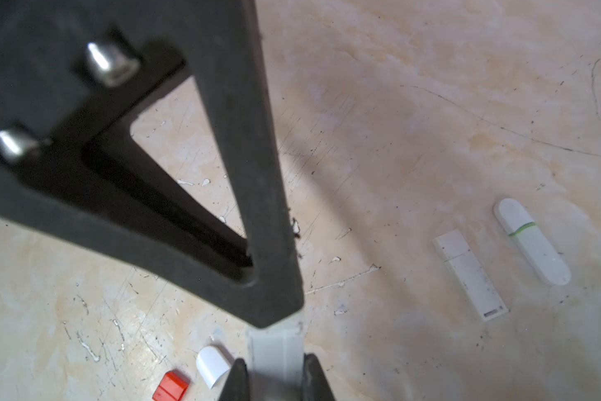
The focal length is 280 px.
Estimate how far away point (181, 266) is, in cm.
6.5
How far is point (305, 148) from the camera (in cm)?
23.5
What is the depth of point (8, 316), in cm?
20.9
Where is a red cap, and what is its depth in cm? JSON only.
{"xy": [172, 387], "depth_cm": 17.9}
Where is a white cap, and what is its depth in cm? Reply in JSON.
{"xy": [213, 364], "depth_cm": 18.2}
